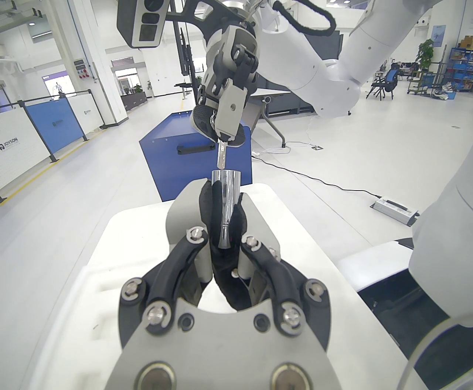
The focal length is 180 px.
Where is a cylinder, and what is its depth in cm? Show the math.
Position in the image: (225, 180)
Edge pixels: (222, 248), (226, 170)
Size in the image = sqrt((226 - 222)**2 + (248 - 170)**2) = 78 px
Physical size ~ 5.0 cm
Distance = focal length * physical size / size in the image = 180 * 5.0 / 78 = 11.5 cm
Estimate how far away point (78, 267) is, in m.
1.20
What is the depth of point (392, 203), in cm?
128.5
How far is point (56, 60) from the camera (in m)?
4.05
